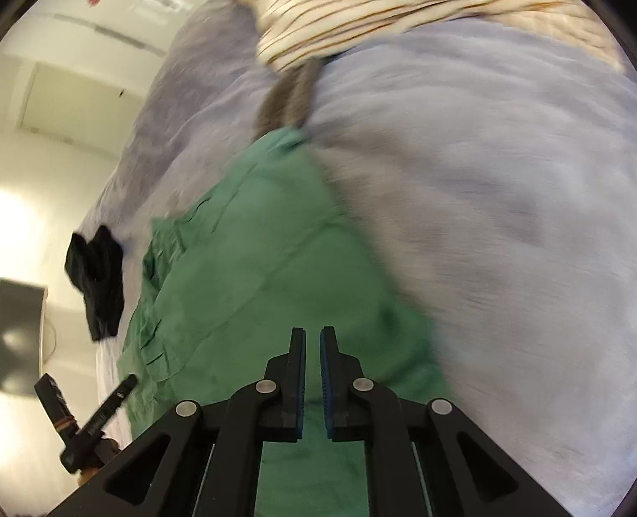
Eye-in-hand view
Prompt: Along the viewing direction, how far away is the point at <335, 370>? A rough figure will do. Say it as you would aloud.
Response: eight centimetres

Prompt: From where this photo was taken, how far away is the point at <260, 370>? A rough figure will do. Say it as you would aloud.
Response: eighteen centimetres

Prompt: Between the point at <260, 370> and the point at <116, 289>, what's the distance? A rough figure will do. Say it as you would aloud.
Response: fifty-five centimetres

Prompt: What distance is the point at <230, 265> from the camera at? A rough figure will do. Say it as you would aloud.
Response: twenty-two centimetres

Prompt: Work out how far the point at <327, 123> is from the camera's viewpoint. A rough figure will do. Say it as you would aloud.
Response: twenty-one centimetres

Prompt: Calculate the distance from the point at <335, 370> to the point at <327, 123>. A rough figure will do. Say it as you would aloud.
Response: twenty-one centimetres

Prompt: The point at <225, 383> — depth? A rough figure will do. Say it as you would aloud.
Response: nineteen centimetres

